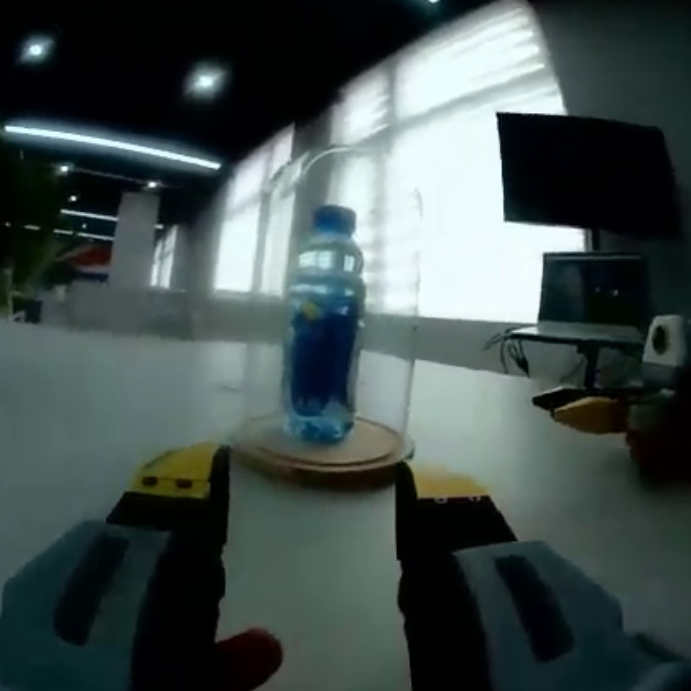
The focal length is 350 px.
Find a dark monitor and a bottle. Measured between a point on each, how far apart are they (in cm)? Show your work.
Dark monitor: pixel (586, 173), depth ≈ 77.6 cm
Bottle: pixel (326, 288), depth ≈ 28.3 cm
Offset across the image ≈ 87.1 cm
Depth offset = 77.6 − 28.3 = 49.3 cm
Straight-line distance = √(offset across the image² + depth offset²) = √(87.1² + 49.3²) = 100.1 cm
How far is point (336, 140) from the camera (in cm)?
266.5
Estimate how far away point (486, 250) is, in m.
1.497
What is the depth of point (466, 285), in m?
1.572
